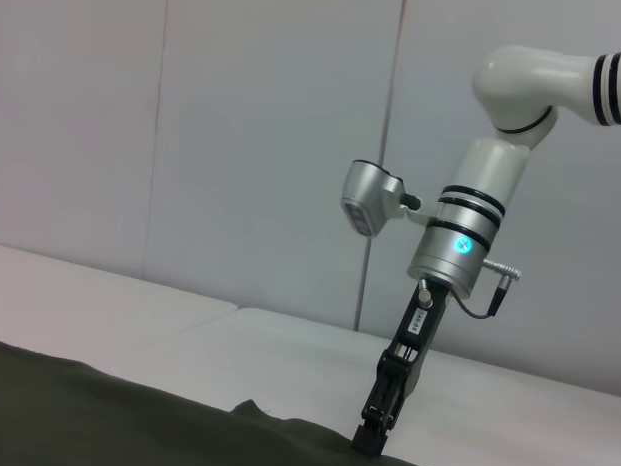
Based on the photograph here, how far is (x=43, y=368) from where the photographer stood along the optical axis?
58.3 cm

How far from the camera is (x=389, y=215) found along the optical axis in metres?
0.554

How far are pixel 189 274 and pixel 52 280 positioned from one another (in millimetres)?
203

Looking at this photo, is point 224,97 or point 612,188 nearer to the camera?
point 612,188

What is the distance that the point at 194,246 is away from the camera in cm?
95.9

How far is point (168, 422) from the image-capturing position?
494 millimetres

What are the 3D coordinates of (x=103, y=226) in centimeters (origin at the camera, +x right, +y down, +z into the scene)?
(-34.5, -1.1, 101.4)

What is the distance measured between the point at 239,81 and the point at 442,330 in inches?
18.19

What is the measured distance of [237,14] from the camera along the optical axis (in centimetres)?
89.6

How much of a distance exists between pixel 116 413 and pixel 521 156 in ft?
1.332

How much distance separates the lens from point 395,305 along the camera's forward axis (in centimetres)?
85.3

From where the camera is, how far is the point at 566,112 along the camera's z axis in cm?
75.2

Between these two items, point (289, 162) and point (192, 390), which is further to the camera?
point (289, 162)

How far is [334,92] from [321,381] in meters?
0.408

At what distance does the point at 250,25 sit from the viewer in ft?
2.920

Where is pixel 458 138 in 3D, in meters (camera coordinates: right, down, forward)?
(0.193, -0.124, 0.803)

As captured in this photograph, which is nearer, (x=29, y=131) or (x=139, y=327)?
(x=139, y=327)

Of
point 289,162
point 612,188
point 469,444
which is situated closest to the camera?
point 469,444

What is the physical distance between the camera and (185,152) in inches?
37.30

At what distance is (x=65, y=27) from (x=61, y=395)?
2.263 ft

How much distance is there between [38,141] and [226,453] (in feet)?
2.530

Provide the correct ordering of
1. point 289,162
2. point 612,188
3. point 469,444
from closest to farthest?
point 469,444 < point 612,188 < point 289,162

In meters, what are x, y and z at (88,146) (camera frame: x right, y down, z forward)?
(-0.366, -0.143, 1.007)
